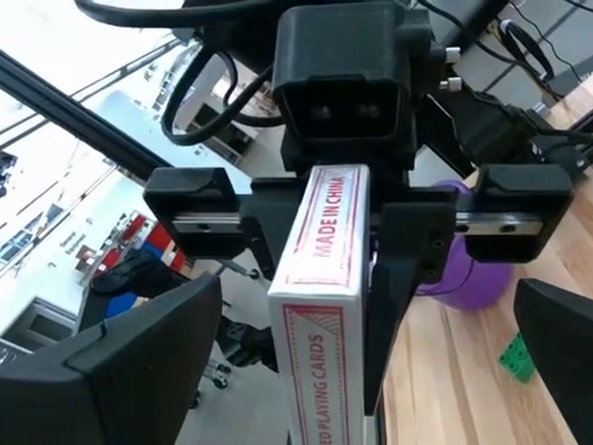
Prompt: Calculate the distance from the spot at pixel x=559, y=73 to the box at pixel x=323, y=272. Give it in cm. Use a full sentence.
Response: Going straight from the spot at pixel x=559, y=73 to the box at pixel x=323, y=272 covers 155.2 centimetres.

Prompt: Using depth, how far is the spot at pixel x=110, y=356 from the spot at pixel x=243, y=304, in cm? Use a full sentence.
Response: In the real scene, the spot at pixel x=110, y=356 and the spot at pixel x=243, y=304 are separated by 393.8 centimetres, point to point.

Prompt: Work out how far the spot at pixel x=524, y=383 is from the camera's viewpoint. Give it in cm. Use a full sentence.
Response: The scene depth at the spot at pixel x=524, y=383 is 42.7 centimetres.

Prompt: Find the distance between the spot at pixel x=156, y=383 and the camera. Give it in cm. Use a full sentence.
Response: The spot at pixel x=156, y=383 lies at roughly 7.9 centimetres from the camera.

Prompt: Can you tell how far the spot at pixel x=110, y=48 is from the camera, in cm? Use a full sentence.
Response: Judging by eye, the spot at pixel x=110, y=48 is 412.6 centimetres from the camera.

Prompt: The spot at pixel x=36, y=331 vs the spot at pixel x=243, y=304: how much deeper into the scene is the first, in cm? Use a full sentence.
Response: Relative to the spot at pixel x=243, y=304, the spot at pixel x=36, y=331 is further back by 81.2 centimetres.

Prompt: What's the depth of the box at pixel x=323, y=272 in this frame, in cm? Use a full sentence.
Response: The box at pixel x=323, y=272 lies at roughly 8.4 centimetres from the camera.

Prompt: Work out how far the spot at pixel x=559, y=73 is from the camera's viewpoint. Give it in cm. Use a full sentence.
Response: The picture puts the spot at pixel x=559, y=73 at a depth of 126.4 centimetres.

